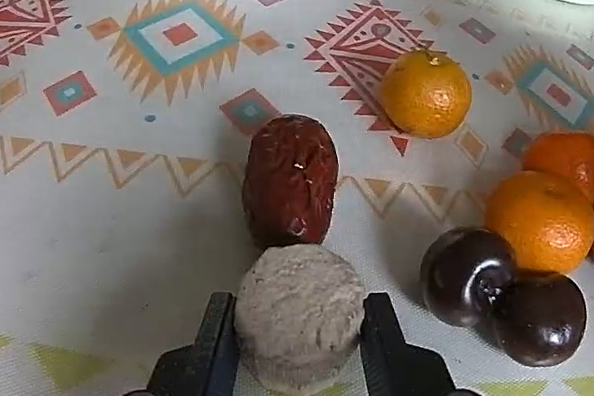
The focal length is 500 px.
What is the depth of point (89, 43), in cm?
20.0
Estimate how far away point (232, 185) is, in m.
0.16
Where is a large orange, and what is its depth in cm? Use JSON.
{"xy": [540, 214], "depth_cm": 13.4}
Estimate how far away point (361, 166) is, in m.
0.18
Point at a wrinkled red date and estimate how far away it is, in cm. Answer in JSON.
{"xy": [291, 174], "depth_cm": 13.6}
